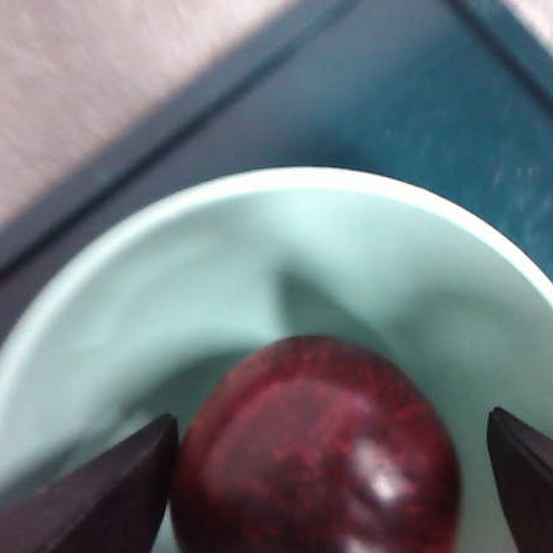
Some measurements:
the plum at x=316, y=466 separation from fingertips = 2.7 centimetres
